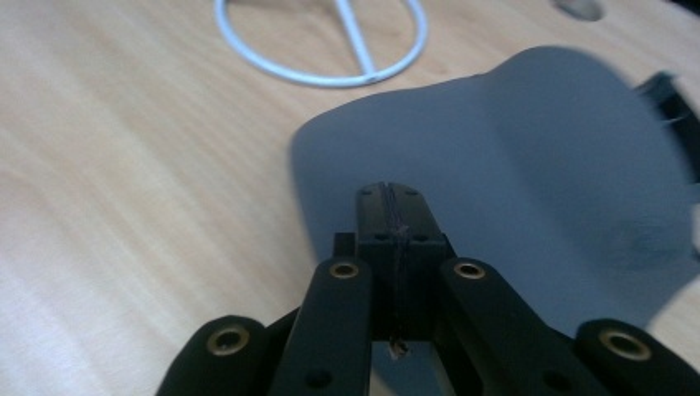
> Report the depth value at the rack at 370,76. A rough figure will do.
The picture puts the rack at 370,76 at a depth of 21 cm.
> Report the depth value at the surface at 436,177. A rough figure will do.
The picture puts the surface at 436,177 at a depth of 19 cm.
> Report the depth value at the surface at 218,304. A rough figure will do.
The picture puts the surface at 218,304 at a depth of 15 cm.
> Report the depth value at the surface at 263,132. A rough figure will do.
The picture puts the surface at 263,132 at a depth of 19 cm.
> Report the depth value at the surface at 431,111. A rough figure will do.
The picture puts the surface at 431,111 at a depth of 21 cm.
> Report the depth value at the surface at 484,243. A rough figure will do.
The picture puts the surface at 484,243 at a depth of 18 cm.
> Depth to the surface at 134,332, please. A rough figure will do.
As far as I can tell, the surface at 134,332 is 14 cm from the camera.
